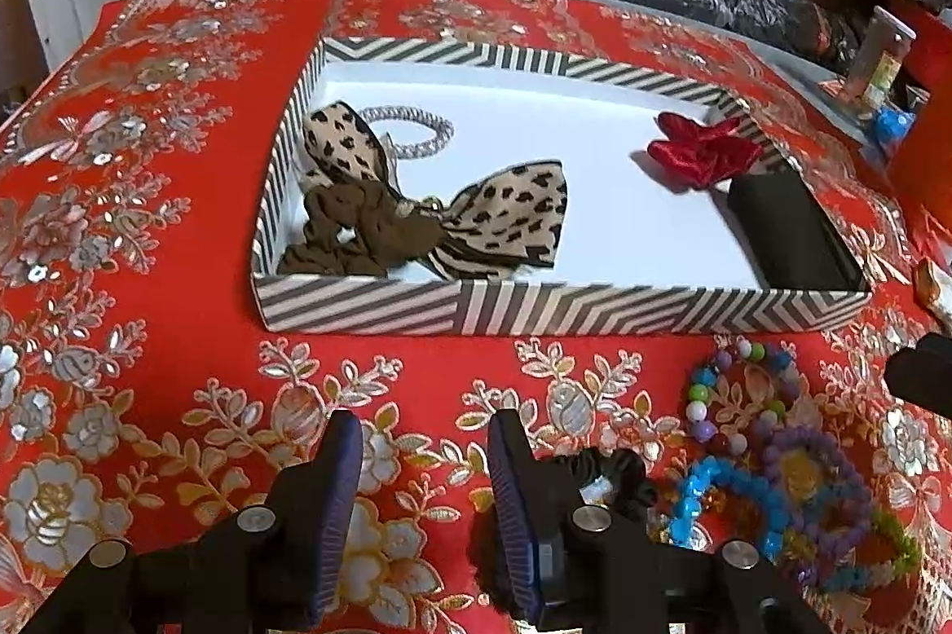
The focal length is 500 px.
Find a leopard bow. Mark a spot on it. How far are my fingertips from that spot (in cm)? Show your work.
Where the fingertips would meet: pixel (426, 426), depth: about 13.1 cm
Leopard bow: pixel (500, 224), depth: about 22.3 cm
Forward = object depth - fingertip depth = 22.3 - 13.1 = 9.2 cm
Right of the fingertips: about 3.3 cm
Down from the fingertips: about -6.7 cm
Total distance = sqrt(forward^2 + right^2 + down^2) = sqrt(9.2^2 + 3.3^2 + (-6.7)^2) = 11.8 cm
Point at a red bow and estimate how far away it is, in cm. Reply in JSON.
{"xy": [700, 154], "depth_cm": 29.8}
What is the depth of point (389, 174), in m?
0.238
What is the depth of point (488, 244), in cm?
22.3
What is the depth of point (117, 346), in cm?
19.6
